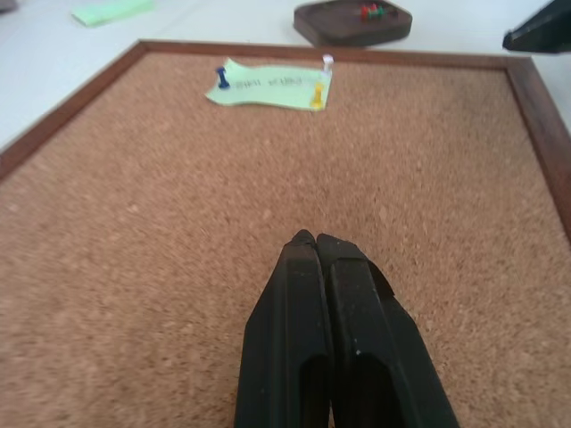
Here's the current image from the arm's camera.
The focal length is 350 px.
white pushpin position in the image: (327, 61)
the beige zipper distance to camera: no beige zipper visible
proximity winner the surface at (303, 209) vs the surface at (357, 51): the surface at (303, 209)
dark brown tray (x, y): (352, 21)
